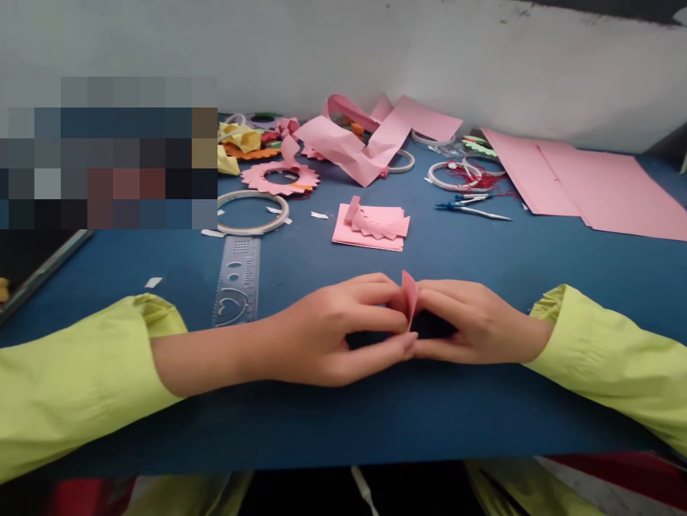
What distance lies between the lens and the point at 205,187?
314 mm

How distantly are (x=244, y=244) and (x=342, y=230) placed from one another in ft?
0.358

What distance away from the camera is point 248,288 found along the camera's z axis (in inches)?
8.76

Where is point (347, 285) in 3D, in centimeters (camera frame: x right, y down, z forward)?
(0.4, 2.7, 16.5)

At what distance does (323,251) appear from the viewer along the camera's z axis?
0.252 meters

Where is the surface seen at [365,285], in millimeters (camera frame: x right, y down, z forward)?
(17, 27, 164)

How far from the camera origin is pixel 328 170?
1.127 ft

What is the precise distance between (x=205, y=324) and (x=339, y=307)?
135 mm

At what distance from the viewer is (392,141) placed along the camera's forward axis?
0.353 m

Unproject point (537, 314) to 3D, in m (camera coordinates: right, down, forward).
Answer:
(0.196, 0.075, 0.207)

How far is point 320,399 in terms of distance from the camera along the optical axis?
0.549 ft

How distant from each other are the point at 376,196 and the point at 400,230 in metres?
0.090

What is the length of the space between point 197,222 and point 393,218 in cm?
26.0

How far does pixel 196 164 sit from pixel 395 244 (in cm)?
29.6

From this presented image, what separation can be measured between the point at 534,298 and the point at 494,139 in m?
0.435

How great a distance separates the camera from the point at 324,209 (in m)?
0.291

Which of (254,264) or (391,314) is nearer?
(391,314)

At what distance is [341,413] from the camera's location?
6.59 inches

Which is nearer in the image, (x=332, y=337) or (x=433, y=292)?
(x=332, y=337)

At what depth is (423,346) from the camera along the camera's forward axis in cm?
15.6

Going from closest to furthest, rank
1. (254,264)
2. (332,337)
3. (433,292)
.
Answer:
(332,337)
(433,292)
(254,264)

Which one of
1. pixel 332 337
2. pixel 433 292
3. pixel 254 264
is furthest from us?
pixel 254 264
